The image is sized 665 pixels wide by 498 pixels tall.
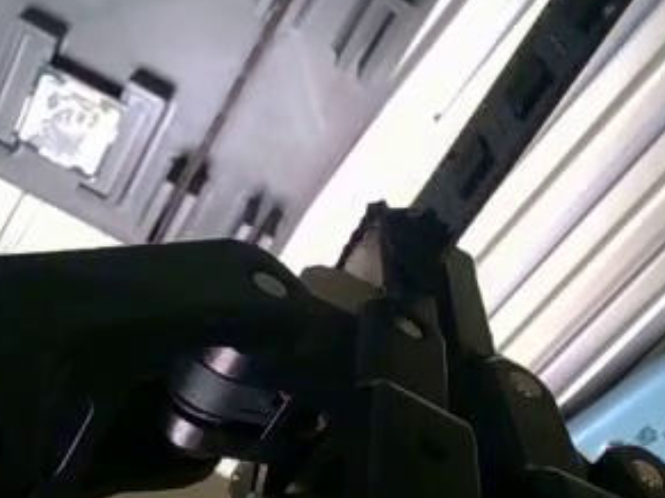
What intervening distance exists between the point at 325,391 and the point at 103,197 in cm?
30.2

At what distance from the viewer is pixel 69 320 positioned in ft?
0.294

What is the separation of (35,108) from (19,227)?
0.067 meters

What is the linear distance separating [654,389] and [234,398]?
334 mm

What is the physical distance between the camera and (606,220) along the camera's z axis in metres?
0.397

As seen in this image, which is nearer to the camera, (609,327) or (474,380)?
(474,380)

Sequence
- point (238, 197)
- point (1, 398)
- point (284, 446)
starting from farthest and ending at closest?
point (238, 197)
point (284, 446)
point (1, 398)

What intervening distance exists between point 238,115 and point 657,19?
17.3cm

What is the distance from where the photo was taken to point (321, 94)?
37.7cm

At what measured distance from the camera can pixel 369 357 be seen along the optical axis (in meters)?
0.111

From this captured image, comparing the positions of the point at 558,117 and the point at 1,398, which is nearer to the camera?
the point at 1,398

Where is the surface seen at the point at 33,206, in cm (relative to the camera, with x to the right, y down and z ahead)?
(-13.3, -1.8, 41.2)

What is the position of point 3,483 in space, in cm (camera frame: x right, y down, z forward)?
(-2.5, 1.8, 7.0)

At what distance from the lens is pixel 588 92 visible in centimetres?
37.4

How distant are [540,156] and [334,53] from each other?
0.098m

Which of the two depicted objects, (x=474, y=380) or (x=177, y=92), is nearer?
(x=474, y=380)

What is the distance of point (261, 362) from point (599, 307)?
340 mm

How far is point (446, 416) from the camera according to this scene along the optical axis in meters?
0.099

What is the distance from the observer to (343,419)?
99mm

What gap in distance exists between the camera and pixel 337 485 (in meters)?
0.092

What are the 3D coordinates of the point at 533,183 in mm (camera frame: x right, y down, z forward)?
(88, -28, 392)

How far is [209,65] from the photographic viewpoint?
374mm

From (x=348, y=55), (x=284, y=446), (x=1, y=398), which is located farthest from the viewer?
(x=348, y=55)
